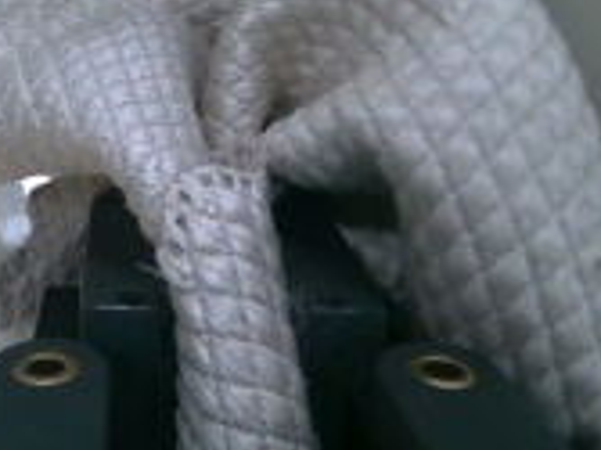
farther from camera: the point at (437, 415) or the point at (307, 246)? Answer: The point at (307, 246).
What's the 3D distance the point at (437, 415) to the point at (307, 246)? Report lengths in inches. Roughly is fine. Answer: 1 inch.
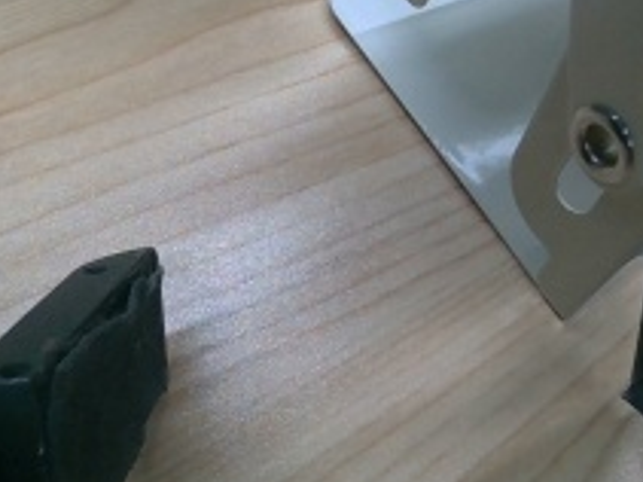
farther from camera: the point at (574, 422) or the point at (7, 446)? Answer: The point at (574, 422).
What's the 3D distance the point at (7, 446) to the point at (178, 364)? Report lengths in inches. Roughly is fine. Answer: 2 inches.
